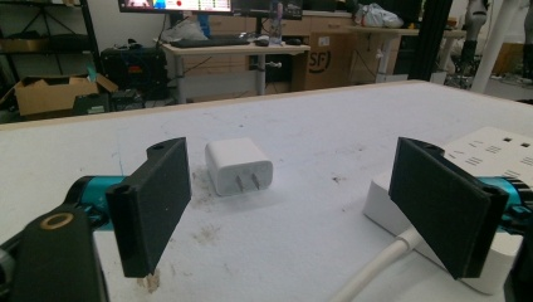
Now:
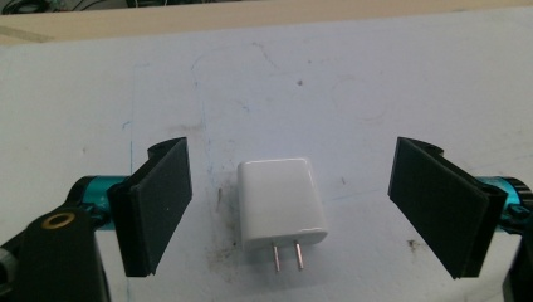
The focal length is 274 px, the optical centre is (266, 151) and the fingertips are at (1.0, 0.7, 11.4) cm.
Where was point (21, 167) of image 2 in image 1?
[26, 183]
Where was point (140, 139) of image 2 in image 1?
[127, 159]
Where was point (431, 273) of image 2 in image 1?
[352, 189]
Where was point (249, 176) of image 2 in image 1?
[214, 147]
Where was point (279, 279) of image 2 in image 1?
[247, 205]
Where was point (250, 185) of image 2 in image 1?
[216, 149]
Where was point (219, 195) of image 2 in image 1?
[193, 176]
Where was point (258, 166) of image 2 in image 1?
[219, 143]
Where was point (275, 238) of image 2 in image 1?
[238, 168]
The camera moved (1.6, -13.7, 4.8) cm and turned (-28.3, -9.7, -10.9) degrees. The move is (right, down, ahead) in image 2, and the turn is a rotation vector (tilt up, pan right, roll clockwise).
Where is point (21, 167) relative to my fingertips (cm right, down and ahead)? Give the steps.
Match in image 1: (26, 183)
Lens distortion: small
Without the rotation = (26, 183) rotated by (28.3, 9.7, 10.9) degrees = (90, 5)
Shift in y = 5 - 167 = -162 px
Pixels from centre = 5 - 151 = -146 px
Depth = (focal length * move down - pixels from centre * move ahead) / shift = (274 * (-13.7) - (-146) * 4.8) / (-162) = (-3753.8 - (-700.8)) / (-162) = -3053 / (-162) = 18.8 cm
Right of the camera: about -17.0 cm
Down from the camera: about 1.2 cm
Offset = (right, down, depth) - fingertips = (-17.0, 1.2, 18.8) - (1.0, 0.7, 11.4) = (-18.0, 0.5, 7.4) cm
If I closed now, would that point be between the fingertips? no
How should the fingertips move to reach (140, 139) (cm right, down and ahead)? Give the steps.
Match in image 1: (127, 159)
Lens distortion: small
Without the rotation = (127, 159) rotated by (28.3, 9.7, 10.9) degrees = (182, -7)
Shift in y = -7 - 139 = -146 px
Pixels from centre = -7 - 151 = -158 px
Depth = (focal length * move down - pixels from centre * move ahead) / shift = (274 * (-13.7) - (-158) * 4.8) / (-146) = (-3753.8 - (-758.4)) / (-146) = -2995.4 / (-146) = 20.5 cm
Right of the camera = (x - centre x) * depth / focal length = (140 - 266) * 20.5 / 274 = -9.4 cm
Down from the camera = (y - centre y) * depth / focal length = (139 - 151) * 20.5 / 274 = -0.9 cm
Offset = (right, down, depth) - fingertips = (-9.4, -0.9, 20.5) - (1.0, 0.7, 11.4) = (-10.4, -1.6, 9.1) cm
If I closed now, would that point be between the fingertips? no
